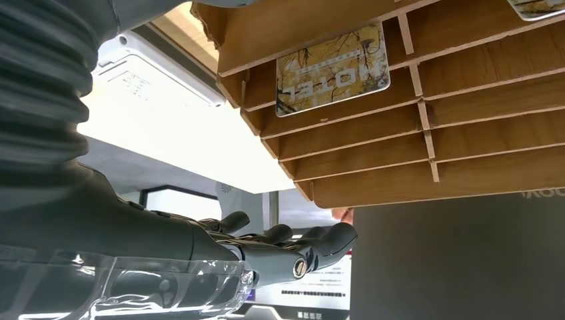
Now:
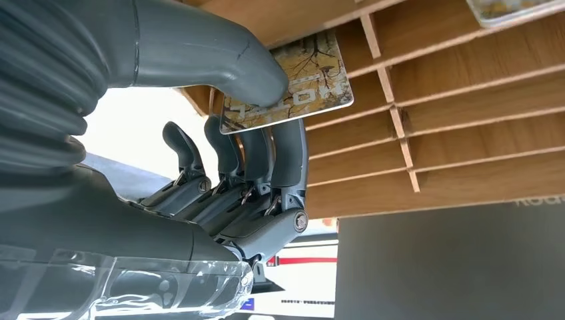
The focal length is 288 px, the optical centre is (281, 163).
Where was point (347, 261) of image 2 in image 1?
[363, 252]
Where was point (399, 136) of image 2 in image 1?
[424, 128]
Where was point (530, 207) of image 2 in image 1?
[543, 199]
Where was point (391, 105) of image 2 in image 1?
[419, 98]
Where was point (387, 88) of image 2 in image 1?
[417, 83]
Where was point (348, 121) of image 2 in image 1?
[378, 113]
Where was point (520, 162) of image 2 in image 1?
[537, 154]
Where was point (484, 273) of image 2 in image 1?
[496, 261]
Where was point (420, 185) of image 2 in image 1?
[439, 176]
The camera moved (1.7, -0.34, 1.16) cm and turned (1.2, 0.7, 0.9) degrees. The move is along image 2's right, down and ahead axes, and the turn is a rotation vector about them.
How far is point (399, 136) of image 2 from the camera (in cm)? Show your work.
Same point in image 1: (424, 128)
Lens distortion: small
Without the rotation = (424, 128) rotated by (-1.2, -0.7, -0.9) degrees = (419, 132)
Disparity in x = 419 − 399 = 20 px
Pixels from centre = 419 − 281 = 138 px
Depth = (focal length × move right − pixels from centre × move ahead) ÷ disparity = (288 × 1.7 − 138 × 1.16) ÷ 20 = (489.6 − 160.08) ÷ 20 = 329.52 ÷ 20 = 16.5 cm
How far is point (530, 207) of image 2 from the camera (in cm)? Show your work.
Same point in image 1: (543, 199)
Lens distortion: small
Without the rotation = (543, 199) rotated by (-1.2, -0.7, -0.9) degrees = (538, 201)
Disparity in x = 538 − 530 = 8 px, too small to triangulate
Depth by eye ≈ 23.2 cm
